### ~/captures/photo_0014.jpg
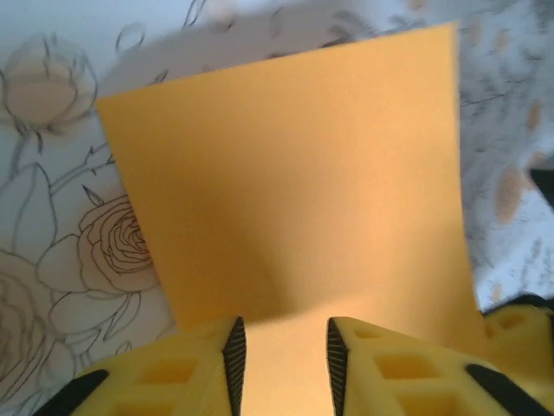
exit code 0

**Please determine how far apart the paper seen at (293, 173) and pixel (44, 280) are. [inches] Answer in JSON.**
{"value_in": 2.7}

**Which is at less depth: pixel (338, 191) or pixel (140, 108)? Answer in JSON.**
{"value": "pixel (140, 108)"}

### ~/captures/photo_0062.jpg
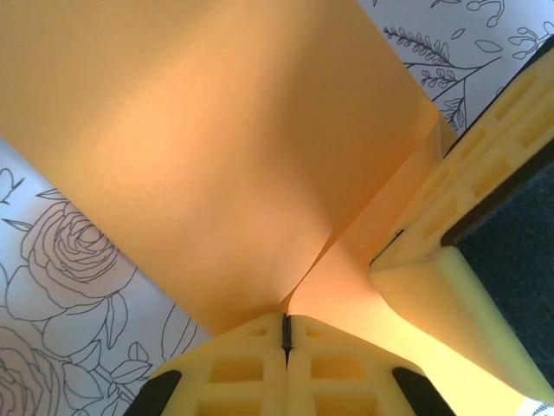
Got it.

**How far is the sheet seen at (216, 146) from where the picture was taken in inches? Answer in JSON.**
{"value_in": 3.6}

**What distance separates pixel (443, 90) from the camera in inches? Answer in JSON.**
{"value_in": 4.4}

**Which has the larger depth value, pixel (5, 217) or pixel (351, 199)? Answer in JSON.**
{"value": "pixel (351, 199)"}

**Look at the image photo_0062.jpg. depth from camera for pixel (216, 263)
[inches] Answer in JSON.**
{"value_in": 3.6}

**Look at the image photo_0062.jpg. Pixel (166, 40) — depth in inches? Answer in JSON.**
{"value_in": 3.4}

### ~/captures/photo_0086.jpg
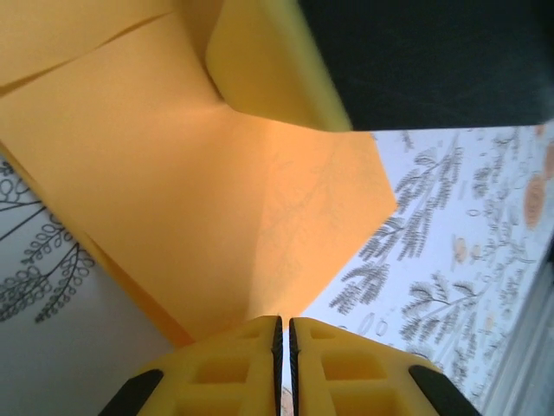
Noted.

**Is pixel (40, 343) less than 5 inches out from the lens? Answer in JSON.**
{"value": true}

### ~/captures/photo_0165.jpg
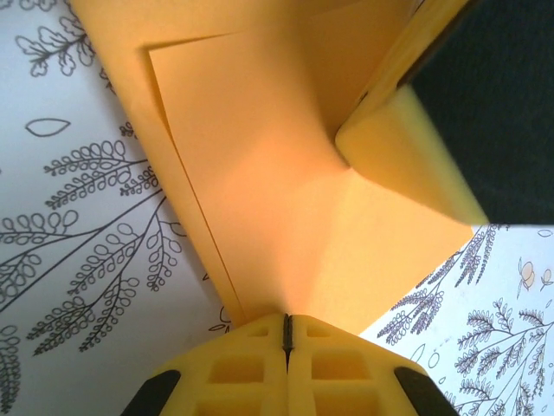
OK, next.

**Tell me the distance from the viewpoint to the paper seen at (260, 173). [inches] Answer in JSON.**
{"value_in": 3.4}

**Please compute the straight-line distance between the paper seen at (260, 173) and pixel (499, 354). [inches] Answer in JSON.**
{"value_in": 5.8}

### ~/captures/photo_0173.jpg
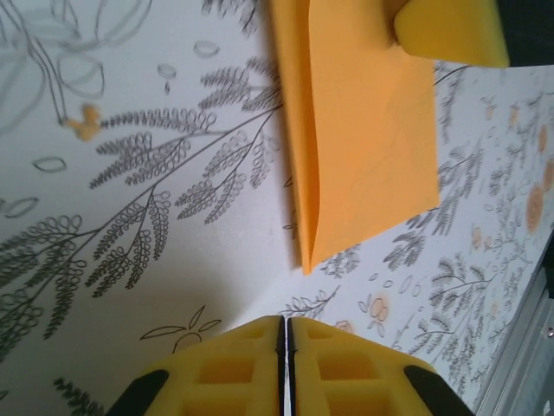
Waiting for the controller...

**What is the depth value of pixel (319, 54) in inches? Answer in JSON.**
{"value_in": 4.4}

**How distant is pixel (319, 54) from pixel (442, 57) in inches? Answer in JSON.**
{"value_in": 1.7}

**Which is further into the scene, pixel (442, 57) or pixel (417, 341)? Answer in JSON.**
{"value": "pixel (417, 341)"}

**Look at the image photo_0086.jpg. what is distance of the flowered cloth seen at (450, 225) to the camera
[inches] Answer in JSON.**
{"value_in": 6.7}

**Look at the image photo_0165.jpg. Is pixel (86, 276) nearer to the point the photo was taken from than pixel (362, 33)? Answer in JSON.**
{"value": true}

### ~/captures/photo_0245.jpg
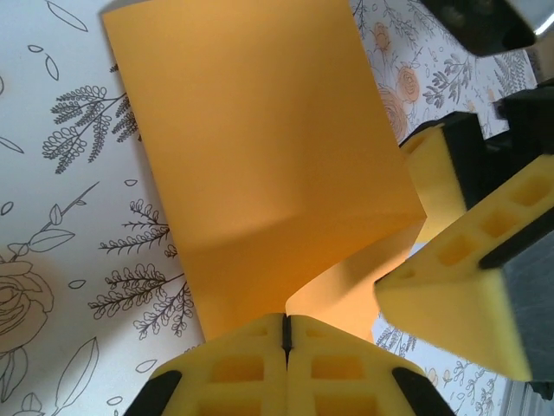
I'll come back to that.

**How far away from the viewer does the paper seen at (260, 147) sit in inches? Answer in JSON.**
{"value_in": 5.0}

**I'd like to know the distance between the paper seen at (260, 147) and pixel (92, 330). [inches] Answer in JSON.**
{"value_in": 3.3}

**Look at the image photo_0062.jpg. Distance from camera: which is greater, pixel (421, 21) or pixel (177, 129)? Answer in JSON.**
{"value": "pixel (421, 21)"}

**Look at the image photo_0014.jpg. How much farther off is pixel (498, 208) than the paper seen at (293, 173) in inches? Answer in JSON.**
{"value_in": 4.1}

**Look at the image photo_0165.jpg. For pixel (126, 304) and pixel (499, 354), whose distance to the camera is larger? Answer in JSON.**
{"value": "pixel (499, 354)"}

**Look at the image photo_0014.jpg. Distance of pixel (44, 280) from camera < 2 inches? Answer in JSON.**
{"value": false}

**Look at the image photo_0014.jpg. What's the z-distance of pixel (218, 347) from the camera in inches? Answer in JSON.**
{"value_in": 2.8}

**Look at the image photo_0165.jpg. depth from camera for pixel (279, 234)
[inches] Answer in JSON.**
{"value_in": 3.5}

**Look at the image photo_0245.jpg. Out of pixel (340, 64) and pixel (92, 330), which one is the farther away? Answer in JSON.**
{"value": "pixel (340, 64)"}

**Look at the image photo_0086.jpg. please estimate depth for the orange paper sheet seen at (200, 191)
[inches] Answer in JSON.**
{"value_in": 3.5}

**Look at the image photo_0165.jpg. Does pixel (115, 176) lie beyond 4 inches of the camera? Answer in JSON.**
{"value": false}

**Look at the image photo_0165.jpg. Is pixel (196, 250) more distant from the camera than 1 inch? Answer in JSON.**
{"value": true}

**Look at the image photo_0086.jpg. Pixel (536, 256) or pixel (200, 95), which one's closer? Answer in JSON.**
{"value": "pixel (200, 95)"}

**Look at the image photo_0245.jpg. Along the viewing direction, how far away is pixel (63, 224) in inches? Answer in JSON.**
{"value_in": 4.2}

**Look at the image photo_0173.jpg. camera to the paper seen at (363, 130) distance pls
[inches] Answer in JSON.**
{"value_in": 5.2}

